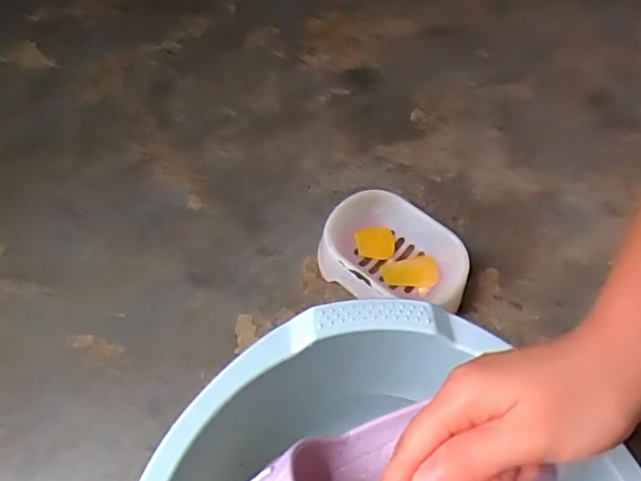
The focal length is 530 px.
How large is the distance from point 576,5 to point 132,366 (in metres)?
0.926

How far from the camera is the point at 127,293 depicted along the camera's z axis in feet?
1.867

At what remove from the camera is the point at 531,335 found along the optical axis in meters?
0.569

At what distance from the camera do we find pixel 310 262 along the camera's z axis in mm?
607

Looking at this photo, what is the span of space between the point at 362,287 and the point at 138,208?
29.1 cm

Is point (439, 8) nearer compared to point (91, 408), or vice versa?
point (91, 408)

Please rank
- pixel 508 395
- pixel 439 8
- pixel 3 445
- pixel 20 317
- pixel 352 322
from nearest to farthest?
pixel 508 395, pixel 352 322, pixel 3 445, pixel 20 317, pixel 439 8

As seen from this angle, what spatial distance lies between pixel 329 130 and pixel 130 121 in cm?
27.0

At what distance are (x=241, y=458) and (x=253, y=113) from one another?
1.494 ft

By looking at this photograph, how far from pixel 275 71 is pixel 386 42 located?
199 mm

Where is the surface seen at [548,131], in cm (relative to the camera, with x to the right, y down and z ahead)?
(31.5, -15.0, 73.0)

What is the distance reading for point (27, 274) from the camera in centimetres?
57.7

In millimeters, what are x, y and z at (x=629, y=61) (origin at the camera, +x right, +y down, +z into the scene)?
(492, -286, 844)

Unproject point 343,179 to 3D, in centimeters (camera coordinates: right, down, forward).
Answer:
(2.9, -7.8, 67.4)

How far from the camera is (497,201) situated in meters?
0.664

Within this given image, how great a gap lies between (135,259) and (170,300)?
2.66 inches

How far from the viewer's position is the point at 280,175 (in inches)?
26.47

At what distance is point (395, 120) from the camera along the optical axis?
736 mm

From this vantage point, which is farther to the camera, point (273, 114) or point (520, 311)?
point (273, 114)

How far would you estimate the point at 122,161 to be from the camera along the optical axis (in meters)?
0.665

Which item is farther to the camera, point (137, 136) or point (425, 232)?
point (137, 136)

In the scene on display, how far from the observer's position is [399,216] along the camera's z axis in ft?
1.926

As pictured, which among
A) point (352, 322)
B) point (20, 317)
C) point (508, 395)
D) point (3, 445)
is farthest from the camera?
point (20, 317)
